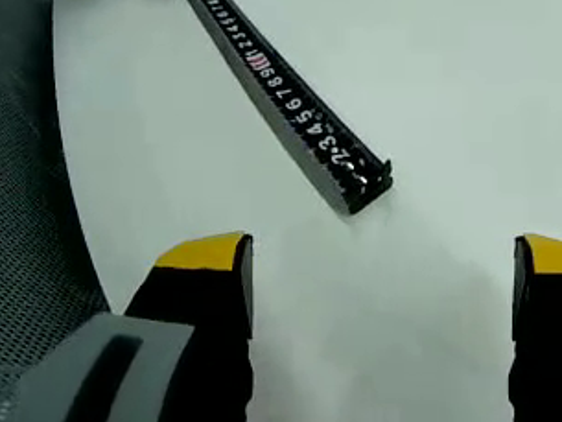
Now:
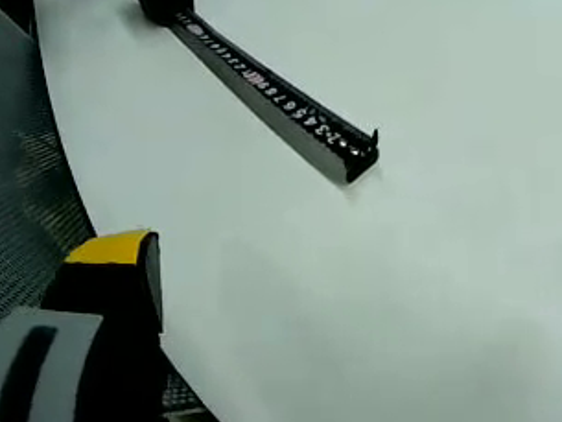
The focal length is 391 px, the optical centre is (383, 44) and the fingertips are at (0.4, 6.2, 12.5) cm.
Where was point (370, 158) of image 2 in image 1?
[379, 188]
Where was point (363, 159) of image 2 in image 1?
[372, 189]
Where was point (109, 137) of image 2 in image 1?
[106, 120]
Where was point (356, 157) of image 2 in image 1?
[363, 186]
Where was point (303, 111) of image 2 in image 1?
[308, 114]
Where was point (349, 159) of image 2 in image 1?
[354, 188]
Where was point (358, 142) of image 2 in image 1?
[368, 167]
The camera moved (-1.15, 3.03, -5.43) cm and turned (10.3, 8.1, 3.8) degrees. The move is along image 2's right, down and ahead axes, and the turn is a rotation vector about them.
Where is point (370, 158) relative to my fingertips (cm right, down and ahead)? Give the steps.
Match in image 1: (379, 188)
Lens distortion: small
Without the rotation = (379, 188) rotated by (-10.3, -8.1, -3.8) degrees = (333, 278)
Disparity in y = 278 - 158 = 120 px
Pixels from centre = 278 - 44 = 234 px
Depth = (focal length · move down - pixels from centre · move ahead) / disparity = (391 · 3.03 - 234 · (-5.43)) / 120 = (1184.73 - (-1270.62)) / 120 = 2455.35 / 120 = 20.5 cm
Right of the camera ≈ -0.7 cm
Down from the camera ≈ 6.1 cm
Offset = (right, down, depth) - fingertips = (-0.7, 6.1, 20.5) - (0.4, 6.2, 12.5) = (-1.1, -0.1, 8.0) cm
Is that point where the fingertips would close? no
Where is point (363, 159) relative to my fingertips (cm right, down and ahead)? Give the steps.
Match in image 1: (372, 189)
Lens distortion: small
Without the rotation = (372, 189) rotated by (-10.3, -8.1, -3.8) degrees = (326, 281)
Disparity in y = 281 - 159 = 122 px
Pixels from centre = 281 - 44 = 237 px
Depth = (focal length · move down - pixels from centre · move ahead) / disparity = (391 · 3.03 - 237 · (-5.43)) / 122 = (1184.73 - (-1286.91)) / 122 = 2471.64 / 122 = 20.3 cm
Right of the camera ≈ -1.0 cm
Down from the camera ≈ 6.1 cm
Offset = (right, down, depth) - fingertips = (-1.0, 6.1, 20.3) - (0.4, 6.2, 12.5) = (-1.4, -0.1, 7.8) cm
Is that point where the fingertips would close? no
